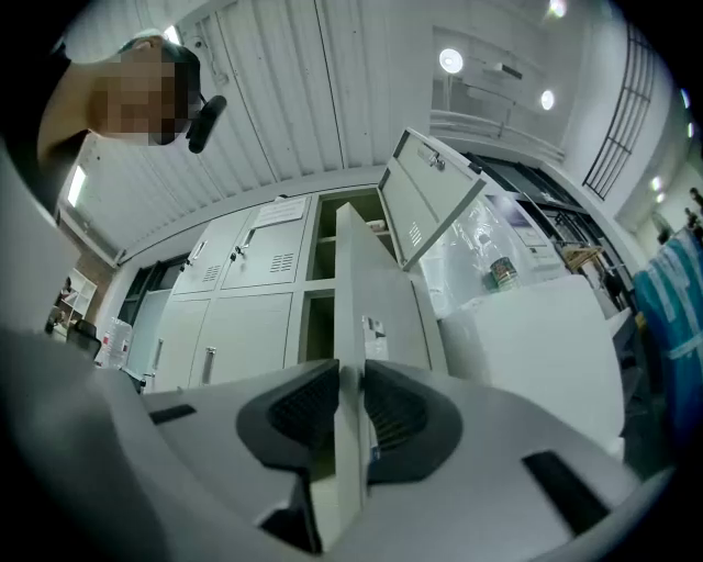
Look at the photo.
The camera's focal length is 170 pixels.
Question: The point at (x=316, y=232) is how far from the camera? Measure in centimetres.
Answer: Around 54.2cm.

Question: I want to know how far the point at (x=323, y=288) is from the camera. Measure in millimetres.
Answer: Its depth is about 394mm.

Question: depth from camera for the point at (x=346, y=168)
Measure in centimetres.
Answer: Estimated at 150.8cm.

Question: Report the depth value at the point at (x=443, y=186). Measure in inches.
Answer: 11.3in from the camera.

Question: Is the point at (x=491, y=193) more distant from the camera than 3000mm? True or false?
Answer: False

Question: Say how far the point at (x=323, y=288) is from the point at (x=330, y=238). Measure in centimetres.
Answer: 23.7cm

